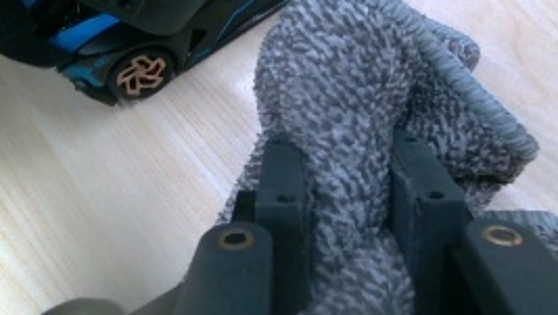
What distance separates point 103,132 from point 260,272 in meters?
0.115

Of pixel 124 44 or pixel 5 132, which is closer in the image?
pixel 124 44

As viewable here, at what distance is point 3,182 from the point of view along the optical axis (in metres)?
0.156

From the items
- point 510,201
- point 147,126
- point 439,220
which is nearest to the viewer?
point 439,220

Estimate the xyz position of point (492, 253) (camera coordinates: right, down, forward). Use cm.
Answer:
(3.0, 1.4, 6.4)

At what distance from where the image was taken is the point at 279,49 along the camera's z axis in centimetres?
9.1

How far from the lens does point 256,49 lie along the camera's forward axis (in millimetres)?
161

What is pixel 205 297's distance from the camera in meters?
0.058

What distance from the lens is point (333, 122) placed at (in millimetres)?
85

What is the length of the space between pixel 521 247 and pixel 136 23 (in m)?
0.116

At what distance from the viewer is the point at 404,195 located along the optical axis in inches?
3.06

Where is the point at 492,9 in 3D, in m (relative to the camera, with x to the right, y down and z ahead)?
(0.075, -0.052, 0.153)

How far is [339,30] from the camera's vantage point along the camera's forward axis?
0.088 m

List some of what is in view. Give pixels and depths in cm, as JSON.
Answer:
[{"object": "bunched grey terry cloth", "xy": [368, 78], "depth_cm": 8.7}]

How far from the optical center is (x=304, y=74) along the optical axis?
87 mm

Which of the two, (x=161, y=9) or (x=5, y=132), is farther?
(x=5, y=132)

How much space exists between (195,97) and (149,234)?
0.049m
